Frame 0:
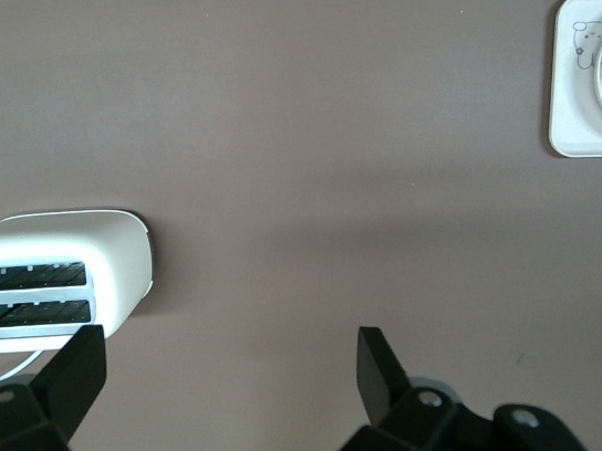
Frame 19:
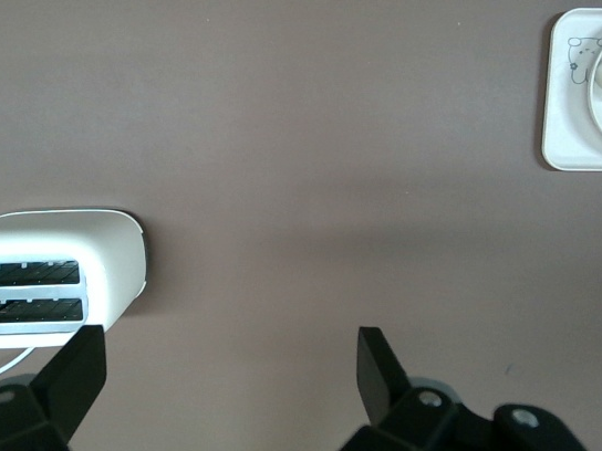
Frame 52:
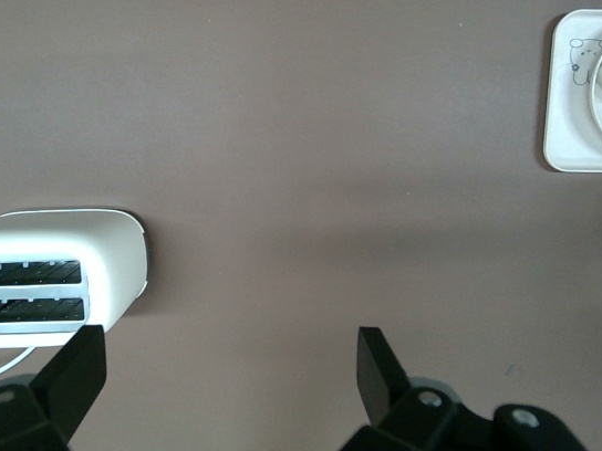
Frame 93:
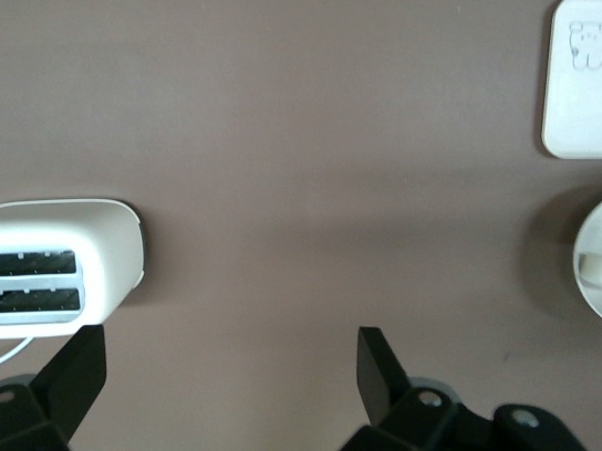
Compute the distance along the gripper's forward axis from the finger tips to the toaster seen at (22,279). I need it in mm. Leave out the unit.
302
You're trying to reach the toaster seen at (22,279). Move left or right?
left
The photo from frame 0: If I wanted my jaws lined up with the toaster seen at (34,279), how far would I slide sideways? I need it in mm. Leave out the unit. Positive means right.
-238
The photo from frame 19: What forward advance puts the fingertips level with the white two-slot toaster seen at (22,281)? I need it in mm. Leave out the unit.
303
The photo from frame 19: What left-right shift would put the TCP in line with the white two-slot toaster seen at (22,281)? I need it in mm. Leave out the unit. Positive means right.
-251
